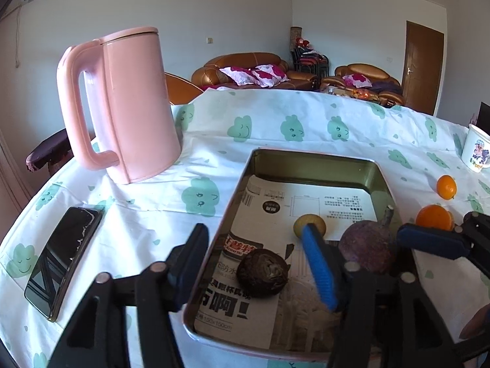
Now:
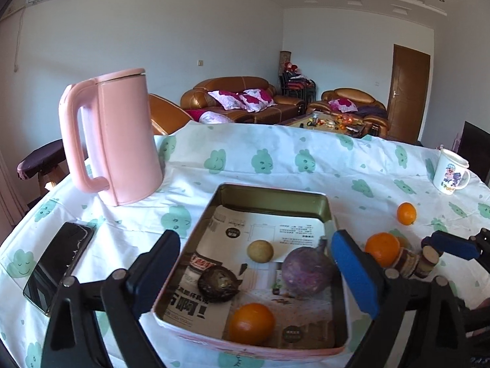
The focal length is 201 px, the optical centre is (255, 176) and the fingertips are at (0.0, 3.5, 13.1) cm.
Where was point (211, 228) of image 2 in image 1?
[245, 202]
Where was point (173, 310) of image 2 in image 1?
[206, 312]
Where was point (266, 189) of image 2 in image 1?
[308, 154]
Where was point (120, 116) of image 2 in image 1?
[130, 78]
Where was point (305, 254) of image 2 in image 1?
[369, 228]
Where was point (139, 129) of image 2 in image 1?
[153, 93]
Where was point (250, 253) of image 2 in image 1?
[298, 231]
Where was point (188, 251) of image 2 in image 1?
[222, 232]
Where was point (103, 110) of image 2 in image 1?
[110, 73]
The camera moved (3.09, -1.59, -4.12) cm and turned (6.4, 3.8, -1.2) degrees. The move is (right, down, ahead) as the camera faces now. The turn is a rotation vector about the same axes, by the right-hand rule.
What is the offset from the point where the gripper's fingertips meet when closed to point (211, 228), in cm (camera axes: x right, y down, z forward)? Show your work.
In image 1: (245, 202)
Lens distortion: too large to triangulate
Depth by eye ≈ 24.5 cm
Right of the camera ≈ -5.6 cm
Down from the camera ≈ 6.5 cm
From the fingertips = (right, down, depth) − fingertips = (-5.6, 6.5, 24.5) − (0.0, 3.5, 13.1) = (-5.6, 3.0, 11.4) cm
Is that point where the fingertips would close? no
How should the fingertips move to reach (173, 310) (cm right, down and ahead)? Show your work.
In image 1: (206, 312)
Lens distortion: too large to triangulate
Depth by eye ≈ 14.0 cm
Right of the camera ≈ -7.3 cm
Down from the camera ≈ 11.9 cm
From the fingertips = (right, down, depth) − fingertips = (-7.3, 11.9, 14.0) − (0.0, 3.5, 13.1) = (-7.3, 8.4, 0.9) cm
Is that point where the fingertips would close? no
